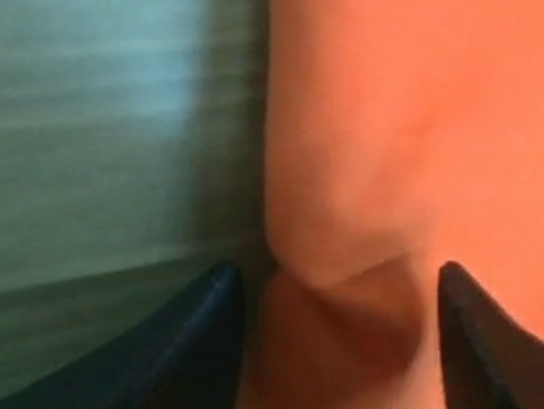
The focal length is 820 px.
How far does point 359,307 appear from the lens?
6.02 inches

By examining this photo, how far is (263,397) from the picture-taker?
155mm

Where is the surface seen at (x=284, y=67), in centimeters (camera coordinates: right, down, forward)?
(0.2, -2.4, 14.1)

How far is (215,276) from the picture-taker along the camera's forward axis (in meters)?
0.137

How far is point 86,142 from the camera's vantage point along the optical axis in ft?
0.443

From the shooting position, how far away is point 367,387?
0.508 ft

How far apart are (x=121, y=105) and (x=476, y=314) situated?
0.066 m

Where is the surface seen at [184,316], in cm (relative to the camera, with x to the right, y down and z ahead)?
(-1.2, 1.5, 11.6)

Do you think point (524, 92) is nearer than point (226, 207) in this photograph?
No

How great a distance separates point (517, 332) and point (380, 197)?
5.3 centimetres

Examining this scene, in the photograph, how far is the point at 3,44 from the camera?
12.5 centimetres

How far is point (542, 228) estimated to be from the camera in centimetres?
18.4

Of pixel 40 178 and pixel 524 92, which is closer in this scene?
pixel 40 178

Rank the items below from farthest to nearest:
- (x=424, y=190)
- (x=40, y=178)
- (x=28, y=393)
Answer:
1. (x=424, y=190)
2. (x=40, y=178)
3. (x=28, y=393)

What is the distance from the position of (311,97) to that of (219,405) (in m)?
0.053

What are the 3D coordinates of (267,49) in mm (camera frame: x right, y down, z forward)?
(-1, -28, 146)

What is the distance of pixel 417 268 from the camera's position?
0.527ft

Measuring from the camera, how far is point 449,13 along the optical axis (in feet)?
0.504

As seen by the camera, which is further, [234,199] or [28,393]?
[234,199]

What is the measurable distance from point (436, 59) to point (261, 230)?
0.047 metres

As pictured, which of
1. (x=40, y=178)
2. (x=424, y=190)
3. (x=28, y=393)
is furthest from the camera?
(x=424, y=190)

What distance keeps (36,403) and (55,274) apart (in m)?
0.052

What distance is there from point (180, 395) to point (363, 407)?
0.063m
